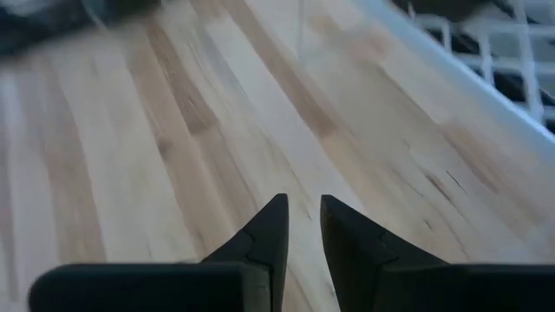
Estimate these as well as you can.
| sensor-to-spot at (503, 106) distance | 15.5 cm |
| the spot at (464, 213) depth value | 28.1 cm |
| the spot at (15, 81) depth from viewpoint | 42.0 cm |
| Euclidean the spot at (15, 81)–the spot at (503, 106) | 59.0 cm |
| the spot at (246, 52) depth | 40.7 cm |
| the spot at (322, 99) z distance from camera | 36.0 cm |
